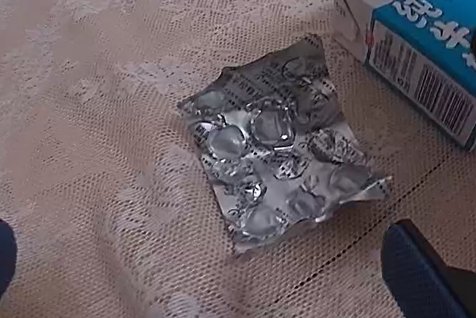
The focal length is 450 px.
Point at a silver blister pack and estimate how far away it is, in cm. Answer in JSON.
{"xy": [285, 160], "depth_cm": 20.6}
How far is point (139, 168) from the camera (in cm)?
21.9
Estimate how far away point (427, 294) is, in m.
0.08
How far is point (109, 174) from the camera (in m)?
0.22
